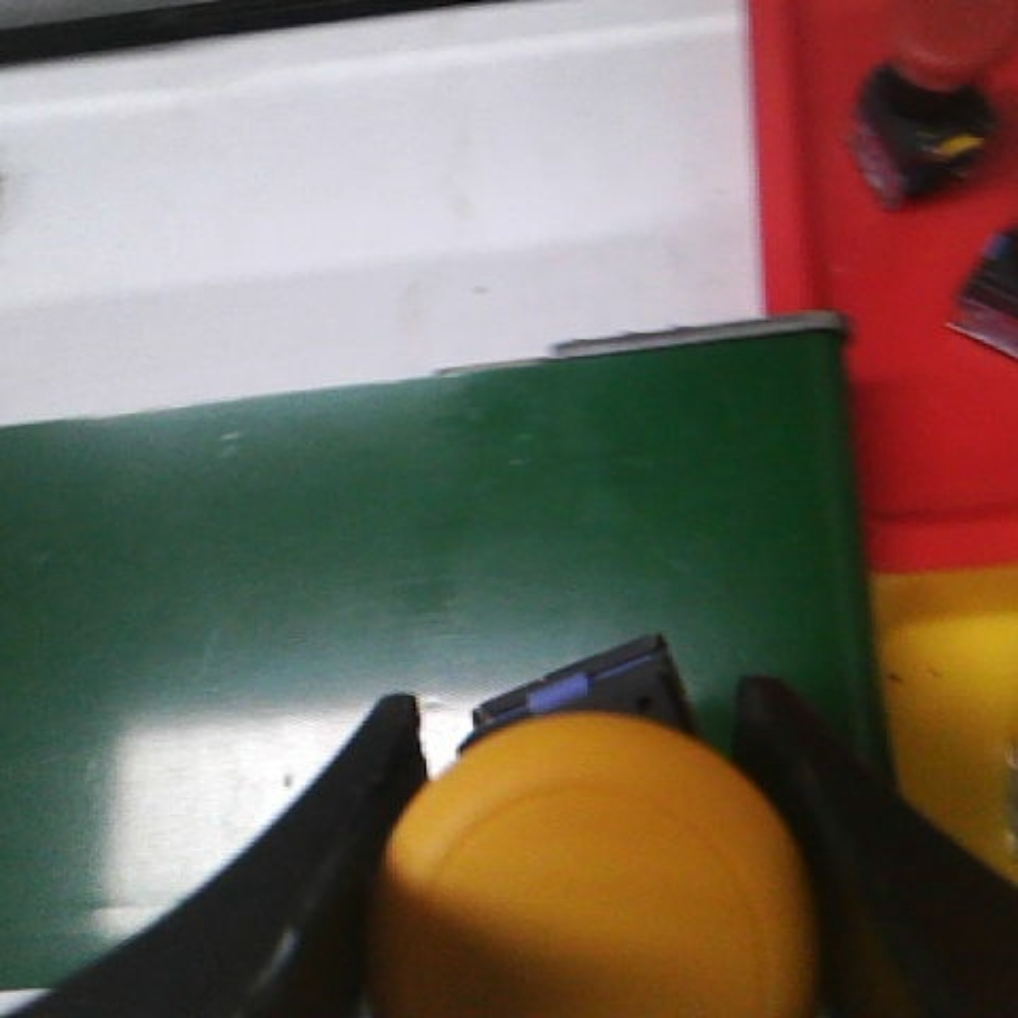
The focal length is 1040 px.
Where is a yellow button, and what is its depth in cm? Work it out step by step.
Location: (597, 870)
Opposite edges: (384, 866), (804, 866)
Apparent size = 804 − 384 = 420 px
Real size ≈ 3.3 cm
Distance from the camera = focal length × real size ÷ apparent size = 1040 × 3.3 ÷ 420 = 8.2 cm
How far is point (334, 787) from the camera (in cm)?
9.1
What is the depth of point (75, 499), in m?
0.29
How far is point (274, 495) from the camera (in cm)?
28.1
